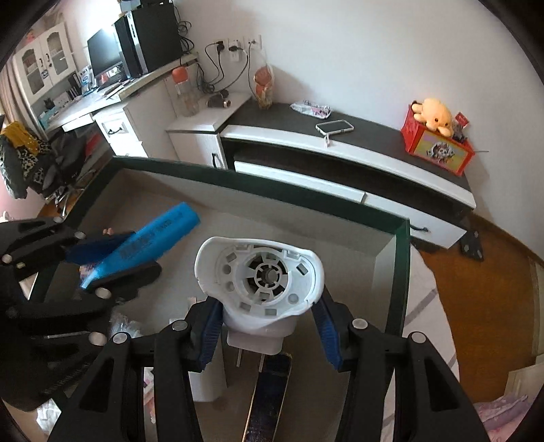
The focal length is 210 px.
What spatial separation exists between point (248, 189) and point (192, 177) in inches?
1.96

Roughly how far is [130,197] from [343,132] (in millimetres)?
837

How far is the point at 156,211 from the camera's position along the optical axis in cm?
19.3

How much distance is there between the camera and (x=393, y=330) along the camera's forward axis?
87mm

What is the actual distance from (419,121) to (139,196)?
92.9 cm

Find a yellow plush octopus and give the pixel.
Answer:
(435, 113)

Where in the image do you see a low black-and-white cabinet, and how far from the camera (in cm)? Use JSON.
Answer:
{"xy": [340, 150], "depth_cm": 70.7}

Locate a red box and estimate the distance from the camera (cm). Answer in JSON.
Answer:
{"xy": [437, 144], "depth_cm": 59.4}

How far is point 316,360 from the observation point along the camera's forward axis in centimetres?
12.0

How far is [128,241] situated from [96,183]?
0.358 feet

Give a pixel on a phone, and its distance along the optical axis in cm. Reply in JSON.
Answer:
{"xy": [335, 126], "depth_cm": 78.7}

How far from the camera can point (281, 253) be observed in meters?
0.100

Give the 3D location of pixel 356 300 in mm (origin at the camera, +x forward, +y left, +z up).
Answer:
(141, -66, -50)

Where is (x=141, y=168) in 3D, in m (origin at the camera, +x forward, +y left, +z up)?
(0.172, 0.123, 0.064)

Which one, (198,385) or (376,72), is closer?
(198,385)

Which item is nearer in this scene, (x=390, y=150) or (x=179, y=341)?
(x=179, y=341)

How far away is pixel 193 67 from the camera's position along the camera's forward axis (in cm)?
80.4

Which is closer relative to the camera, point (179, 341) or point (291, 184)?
point (179, 341)

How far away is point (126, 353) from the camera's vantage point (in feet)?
0.178

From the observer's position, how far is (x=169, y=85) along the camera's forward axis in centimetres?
72.1

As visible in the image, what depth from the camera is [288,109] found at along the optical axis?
2.895 feet

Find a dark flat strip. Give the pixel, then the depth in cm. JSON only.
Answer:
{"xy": [269, 398], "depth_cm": 9.8}
